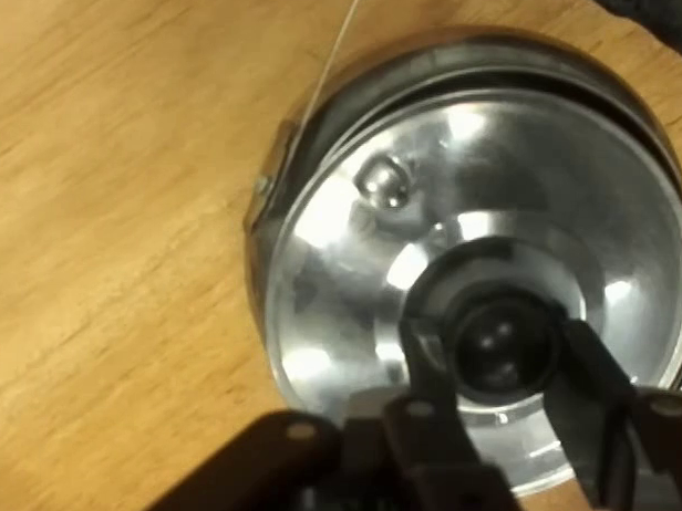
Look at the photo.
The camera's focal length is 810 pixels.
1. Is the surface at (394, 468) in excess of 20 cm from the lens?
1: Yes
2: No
2: No
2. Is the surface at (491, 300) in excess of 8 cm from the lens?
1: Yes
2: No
1: Yes
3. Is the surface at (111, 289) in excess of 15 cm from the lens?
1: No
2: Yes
2: Yes
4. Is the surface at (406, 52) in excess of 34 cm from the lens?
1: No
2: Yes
1: No
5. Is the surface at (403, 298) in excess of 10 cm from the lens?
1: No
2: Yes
2: Yes
